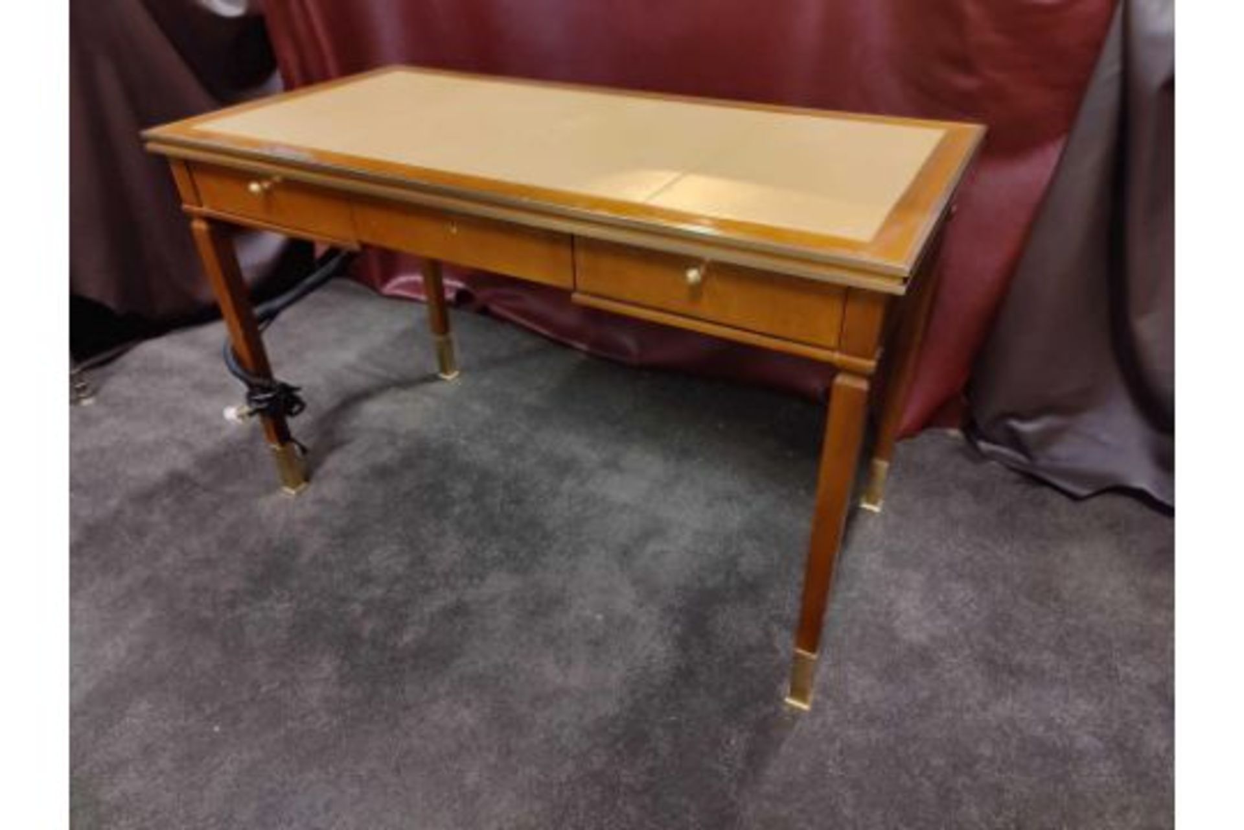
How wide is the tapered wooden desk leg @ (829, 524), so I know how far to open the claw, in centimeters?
The width across the tapered wooden desk leg @ (829, 524) works out to 4.6 cm.
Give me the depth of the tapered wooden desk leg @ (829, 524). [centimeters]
Measured from the camera, the tapered wooden desk leg @ (829, 524) is 136.8 cm away.
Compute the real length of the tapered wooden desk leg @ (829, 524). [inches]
The span of the tapered wooden desk leg @ (829, 524) along its longest direction is 19.9 in.
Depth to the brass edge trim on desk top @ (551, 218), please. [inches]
The brass edge trim on desk top @ (551, 218) lies at roughly 51.6 in from the camera.
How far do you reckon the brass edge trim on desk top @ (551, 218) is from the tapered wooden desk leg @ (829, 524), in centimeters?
The direct distance between the brass edge trim on desk top @ (551, 218) and the tapered wooden desk leg @ (829, 524) works out to 62.2 cm.
